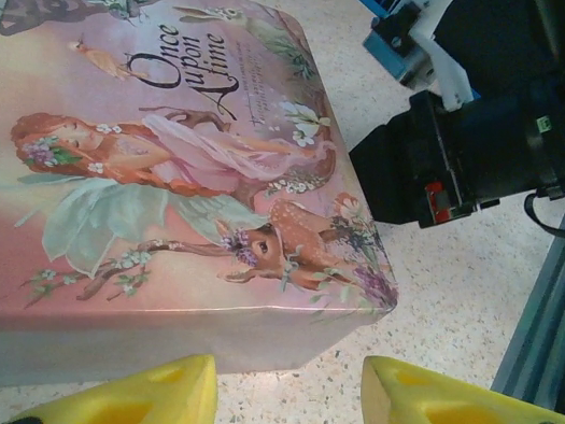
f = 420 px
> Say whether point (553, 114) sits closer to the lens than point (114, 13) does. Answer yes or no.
yes
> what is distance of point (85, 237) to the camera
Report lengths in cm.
The depth is 14.8cm.
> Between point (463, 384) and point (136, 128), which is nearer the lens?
That would be point (463, 384).
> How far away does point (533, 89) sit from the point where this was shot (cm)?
20.3cm or so.
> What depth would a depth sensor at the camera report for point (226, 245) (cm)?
Looks like 17.0cm.
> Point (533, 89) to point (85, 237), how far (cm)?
They're about 21.1cm apart.
